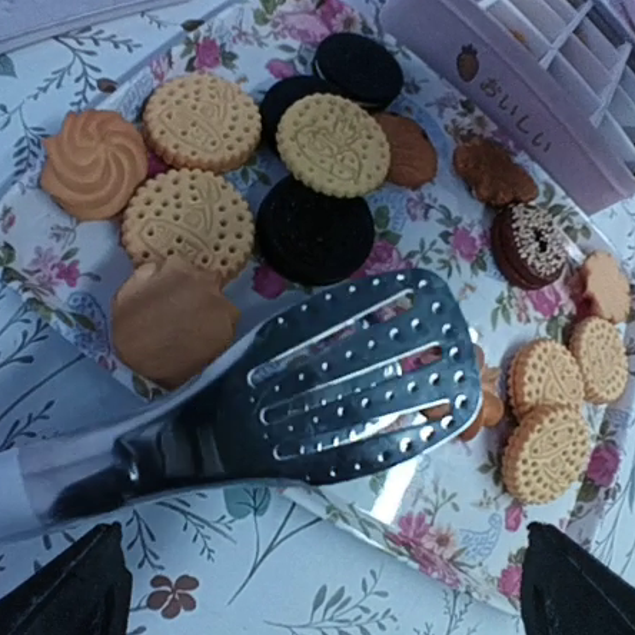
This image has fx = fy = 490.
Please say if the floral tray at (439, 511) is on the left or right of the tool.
Confirmed: right.

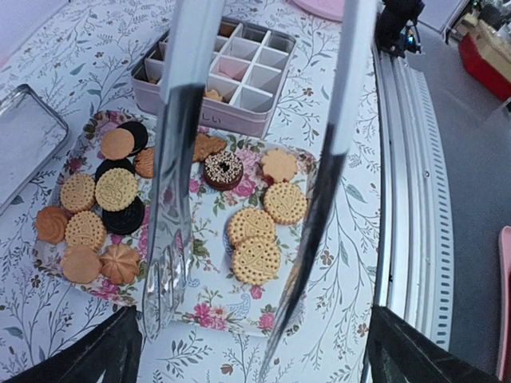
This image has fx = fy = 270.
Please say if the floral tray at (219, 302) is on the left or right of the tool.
Confirmed: left.

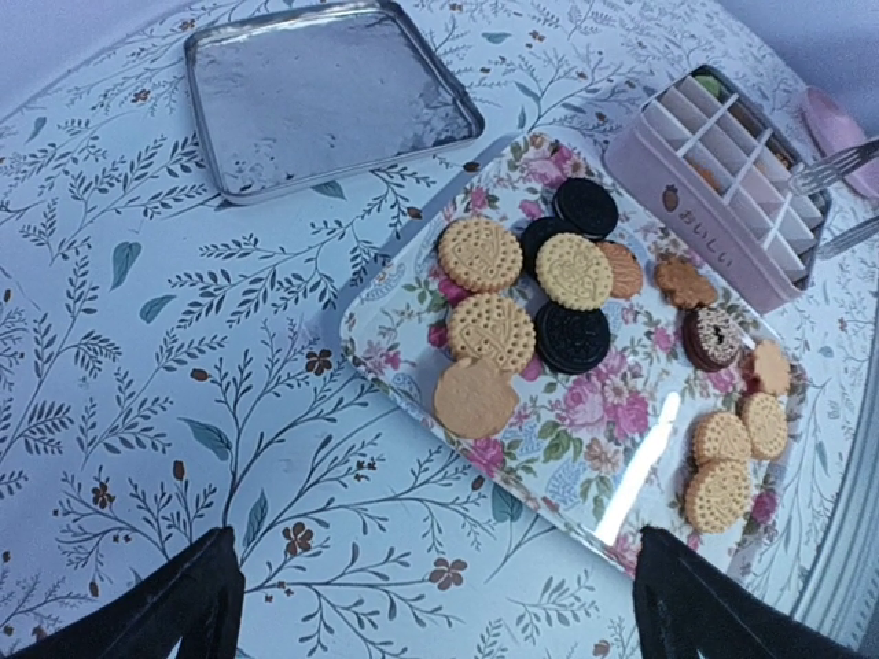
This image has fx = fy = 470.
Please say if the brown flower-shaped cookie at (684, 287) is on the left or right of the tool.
Confirmed: right.

